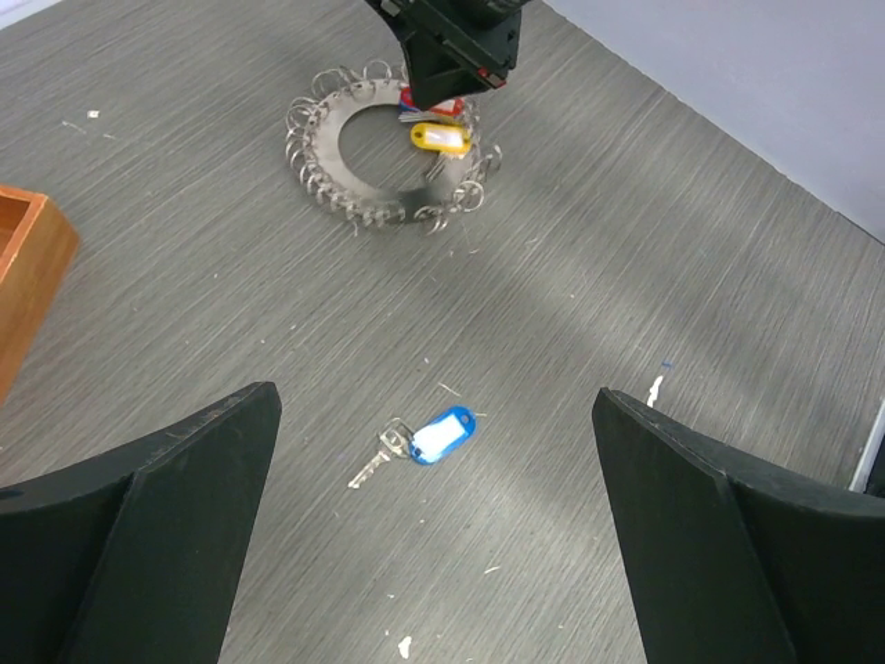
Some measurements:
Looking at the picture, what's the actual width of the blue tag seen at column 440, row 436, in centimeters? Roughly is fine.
roughly 2 cm
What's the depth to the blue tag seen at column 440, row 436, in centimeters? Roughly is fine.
roughly 35 cm
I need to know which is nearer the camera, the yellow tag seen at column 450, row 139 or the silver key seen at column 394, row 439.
the silver key
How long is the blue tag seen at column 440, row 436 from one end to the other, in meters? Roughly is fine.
roughly 0.05 m
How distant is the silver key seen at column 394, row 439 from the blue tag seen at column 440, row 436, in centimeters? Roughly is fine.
roughly 3 cm
